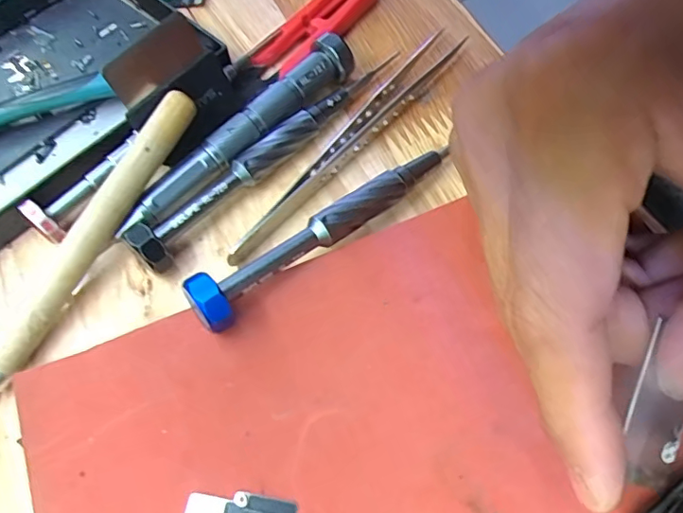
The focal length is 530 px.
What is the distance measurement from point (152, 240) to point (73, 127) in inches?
2.92

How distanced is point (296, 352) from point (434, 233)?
0.060 m

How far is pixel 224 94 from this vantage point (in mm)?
199

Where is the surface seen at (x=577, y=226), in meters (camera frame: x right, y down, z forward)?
(0.043, -0.005, 0.096)

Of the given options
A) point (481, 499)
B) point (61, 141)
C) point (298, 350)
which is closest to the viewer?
point (481, 499)

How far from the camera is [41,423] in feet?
0.482

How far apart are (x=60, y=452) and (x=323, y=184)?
0.379 feet

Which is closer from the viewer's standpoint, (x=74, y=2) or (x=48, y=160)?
(x=48, y=160)

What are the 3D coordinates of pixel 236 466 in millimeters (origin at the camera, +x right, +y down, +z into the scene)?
(-28, 56, 140)

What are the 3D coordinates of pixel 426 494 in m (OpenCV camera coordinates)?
(0.022, 0.061, 0.135)

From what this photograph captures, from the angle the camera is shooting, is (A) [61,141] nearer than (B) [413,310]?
No

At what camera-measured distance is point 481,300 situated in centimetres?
16.0

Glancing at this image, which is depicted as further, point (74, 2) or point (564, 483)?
point (74, 2)

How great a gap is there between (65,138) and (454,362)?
165 mm

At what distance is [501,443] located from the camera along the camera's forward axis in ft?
0.462

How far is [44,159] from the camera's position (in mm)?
197

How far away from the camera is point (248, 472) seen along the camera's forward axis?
0.457 feet

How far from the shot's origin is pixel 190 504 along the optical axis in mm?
136

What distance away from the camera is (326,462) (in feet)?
0.459

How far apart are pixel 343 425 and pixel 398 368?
0.022 m

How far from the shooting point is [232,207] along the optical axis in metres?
0.187

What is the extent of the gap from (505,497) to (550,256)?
71 mm

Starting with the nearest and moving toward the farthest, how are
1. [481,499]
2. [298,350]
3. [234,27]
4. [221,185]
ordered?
[481,499]
[298,350]
[221,185]
[234,27]
